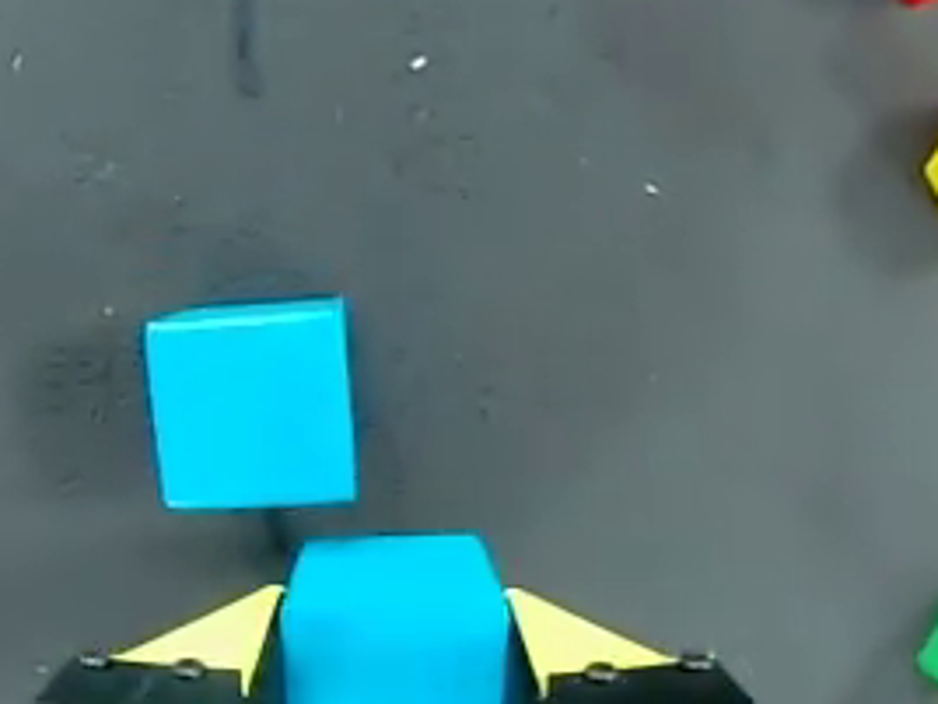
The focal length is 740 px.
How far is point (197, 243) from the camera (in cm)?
13.5
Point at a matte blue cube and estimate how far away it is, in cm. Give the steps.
Pixel: (246, 376)
Opposite edges: (242, 304), (258, 510)
Apparent size = √((258 - 242)² + (510 - 304)²) = 207 px
Actual size ≈ 3.2 cm
Depth = focal length · actual size / apparent size = 740 · 3.2 / 207 = 11.4 cm
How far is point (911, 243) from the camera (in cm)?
14.5
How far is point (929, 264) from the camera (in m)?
0.145
